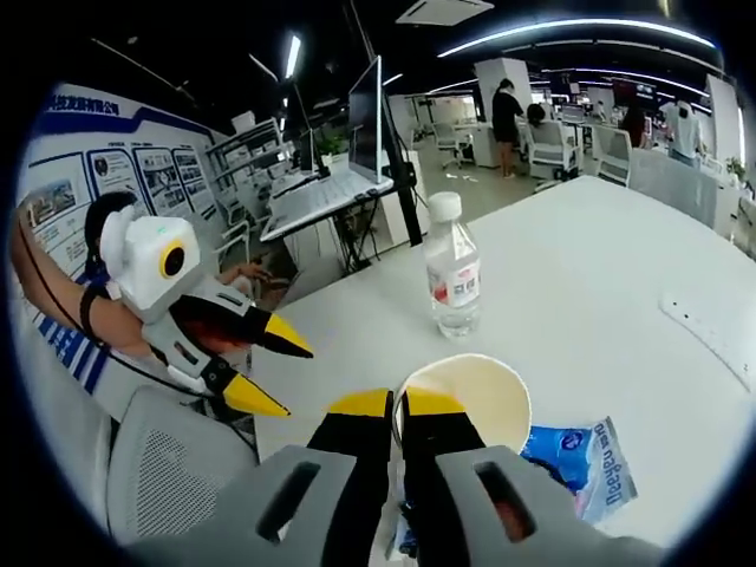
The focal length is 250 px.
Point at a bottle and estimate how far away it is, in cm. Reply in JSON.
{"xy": [453, 260], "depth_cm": 23.0}
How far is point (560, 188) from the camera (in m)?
0.622
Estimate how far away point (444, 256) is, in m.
0.231
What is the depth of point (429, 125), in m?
4.481
